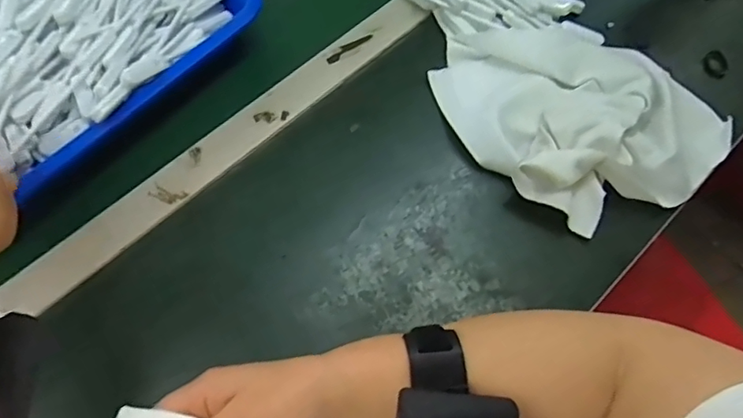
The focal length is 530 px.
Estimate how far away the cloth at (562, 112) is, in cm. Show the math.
Opposite edges: (435, 13), (686, 200)
Physical span ≈ 27.9 cm
Apparent span = √((686 − 435)² + (200 − 13)²) = 313 px
Distance = focal length × physical span / apparent span = 530 × 27.9 / 313 = 47.2 cm
